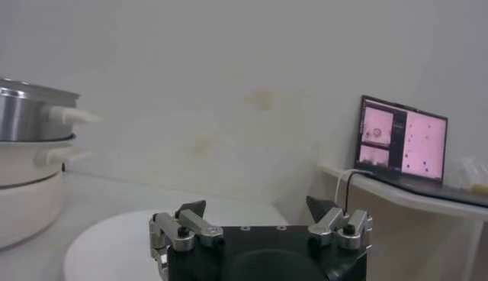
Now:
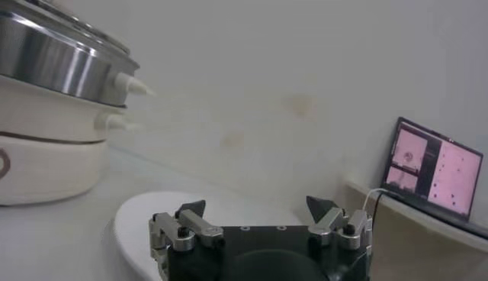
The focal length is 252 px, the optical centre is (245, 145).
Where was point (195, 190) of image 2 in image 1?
[169, 203]
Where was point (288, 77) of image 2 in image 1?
[247, 75]
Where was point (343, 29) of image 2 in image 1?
[293, 18]
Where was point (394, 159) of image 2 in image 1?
[363, 138]
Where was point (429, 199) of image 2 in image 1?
[403, 170]
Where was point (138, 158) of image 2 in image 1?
[110, 180]
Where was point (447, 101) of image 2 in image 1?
[406, 73]
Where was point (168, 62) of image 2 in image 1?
[124, 79]
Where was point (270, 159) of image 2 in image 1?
[242, 158]
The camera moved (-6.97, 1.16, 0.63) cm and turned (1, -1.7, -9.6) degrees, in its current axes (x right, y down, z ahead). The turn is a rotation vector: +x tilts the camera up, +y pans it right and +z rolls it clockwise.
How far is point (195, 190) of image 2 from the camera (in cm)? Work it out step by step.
Match in image 1: (169, 203)
Lens distortion: small
Corrected for the turn = (169, 203) rotated by (-1, 1.7, 9.6) degrees = (168, 194)
Parallax in x = 168 − 195 = -27 px
Pixels from centre = 168 − 245 = -77 px
Depth = (focal length × move right − pixels from centre × move ahead) ÷ parallax = (252 × (-6.97) − (-77) × 0.63) ÷ (-27) = (-1756.44 − (-48.51)) ÷ (-27) = -1707.93 ÷ (-27) = 63.3 cm
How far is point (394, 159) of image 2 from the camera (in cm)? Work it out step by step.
Match in image 1: (363, 138)
Lens distortion: small
Corrected for the turn = (363, 138) rotated by (-1, 1.7, 9.6) degrees = (371, 163)
Parallax in x = 371 − 394 = -23 px
Pixels from centre = 371 − 245 = 126 px
Depth = (focal length × move right − pixels from centre × move ahead) ÷ parallax = (252 × (-6.97) − 126 × 0.63) ÷ (-23) = (-1756.44 − 79.38) ÷ (-23) = -1835.82 ÷ (-23) = 79.8 cm
